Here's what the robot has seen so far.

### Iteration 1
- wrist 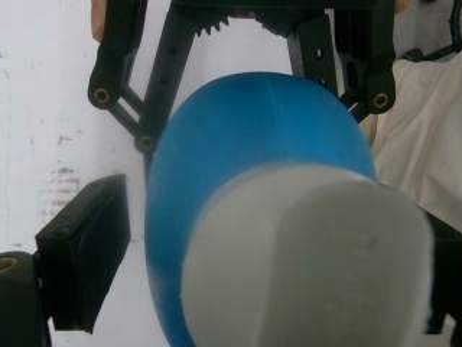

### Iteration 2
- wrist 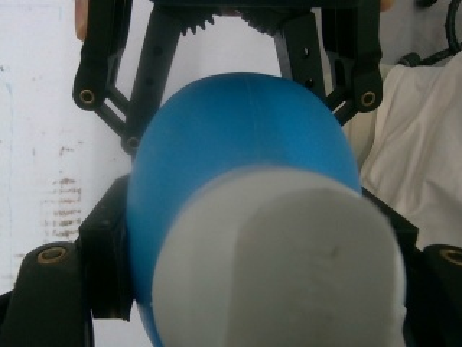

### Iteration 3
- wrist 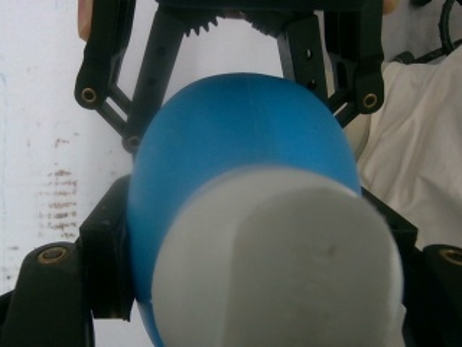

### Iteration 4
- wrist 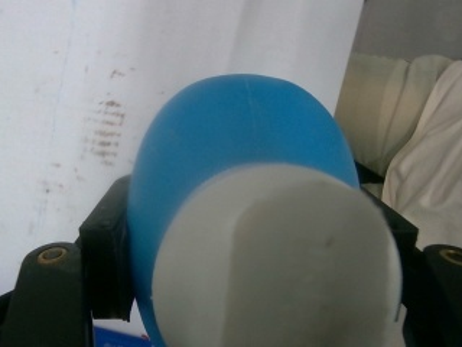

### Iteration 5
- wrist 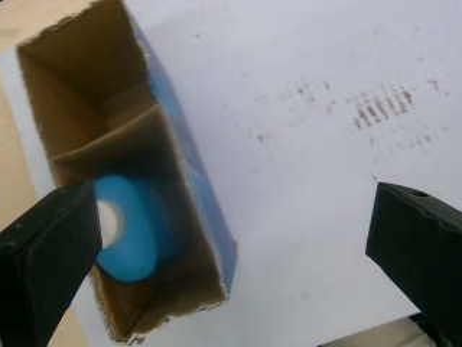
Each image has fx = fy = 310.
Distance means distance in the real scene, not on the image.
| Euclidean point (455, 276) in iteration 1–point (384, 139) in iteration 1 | 38.2 centimetres. |
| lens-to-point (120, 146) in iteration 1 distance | 32.1 centimetres. |
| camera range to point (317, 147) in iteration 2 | 7.7 centimetres. |
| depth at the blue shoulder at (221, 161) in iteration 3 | 7.1 centimetres. |
